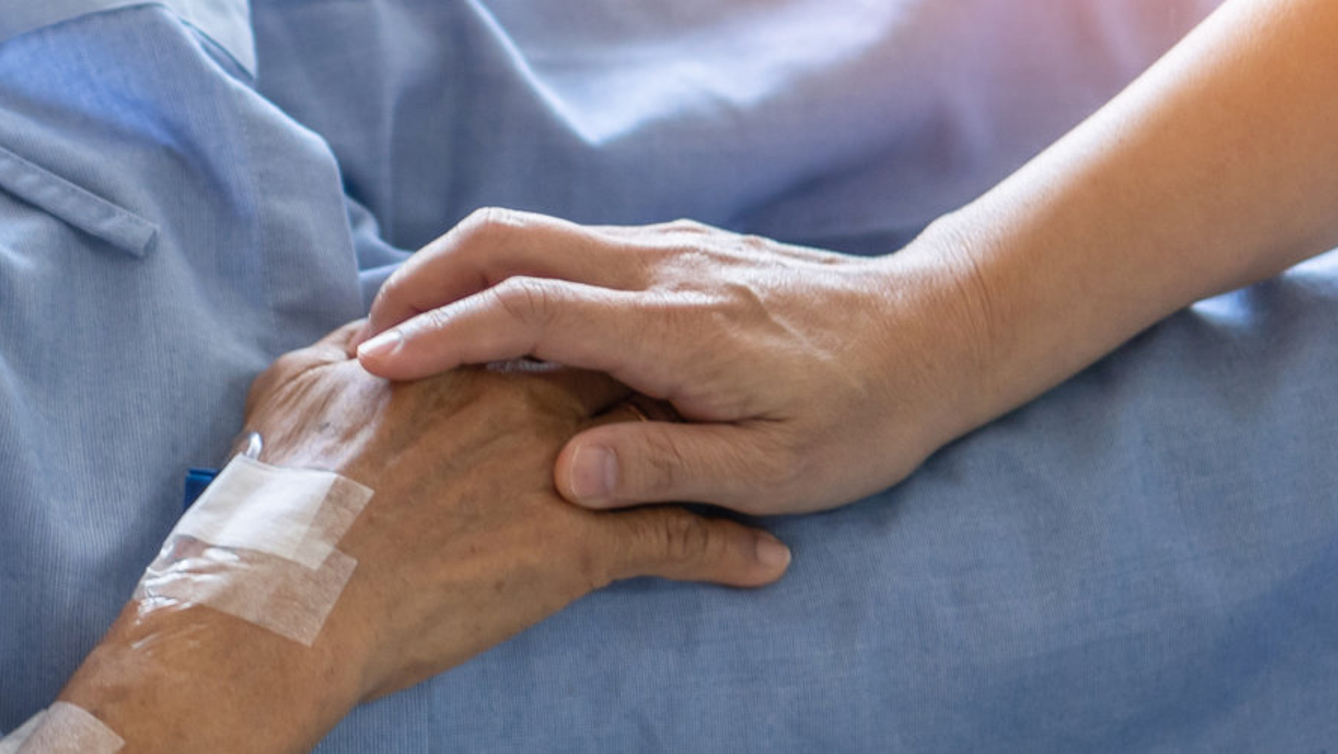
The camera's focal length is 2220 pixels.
the white medical tape at pixel (x=261, y=549) depth (cm)	54.1
